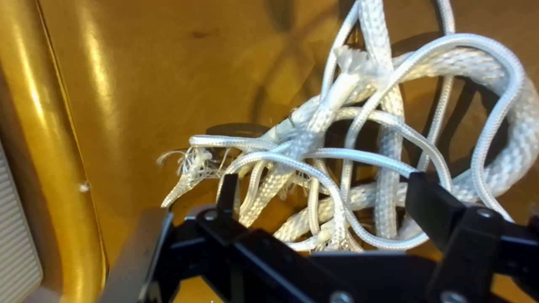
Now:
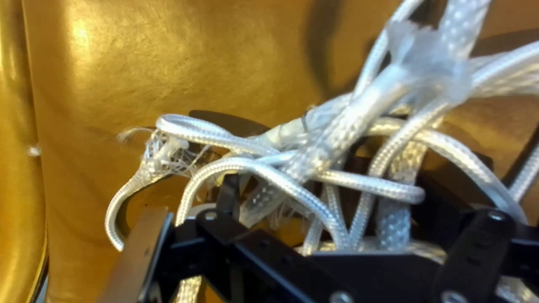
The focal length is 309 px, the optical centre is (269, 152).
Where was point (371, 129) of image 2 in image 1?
[339, 116]
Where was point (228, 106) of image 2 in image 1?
[234, 120]
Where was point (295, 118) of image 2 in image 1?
[284, 119]
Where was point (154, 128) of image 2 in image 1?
[185, 147]
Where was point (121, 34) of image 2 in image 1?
[143, 85]
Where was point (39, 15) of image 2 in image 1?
[73, 83]
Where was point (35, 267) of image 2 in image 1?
[99, 281]
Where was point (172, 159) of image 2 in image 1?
[201, 168]
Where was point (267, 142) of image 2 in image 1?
[269, 139]
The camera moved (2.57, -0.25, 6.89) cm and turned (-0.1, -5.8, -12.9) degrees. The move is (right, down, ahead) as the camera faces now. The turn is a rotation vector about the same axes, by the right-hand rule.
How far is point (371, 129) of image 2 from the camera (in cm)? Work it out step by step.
In image 1: (339, 116)
Lens distortion: small
With the camera's turn undone = (339, 116) rotated by (0.1, 5.8, 12.9) degrees = (379, 135)
Disparity in x = 379 - 371 = 8 px, too small to triangulate
Depth ≈ 14.4 cm
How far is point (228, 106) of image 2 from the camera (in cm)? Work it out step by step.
In image 1: (234, 120)
Lens distortion: small
With the camera's turn undone = (234, 120) rotated by (0.1, 5.8, 12.9) degrees = (273, 116)
Disparity in x = 273 - 228 = 45 px
Pixels from centre = 273 - 269 = 4 px
Depth = (focal length * move right - pixels from centre * move ahead) / disparity = (309 * 2.57 - 4 * 6.89) / 45 = (794.13 - 27.56) / 45 = 766.57 / 45 = 17.0 cm
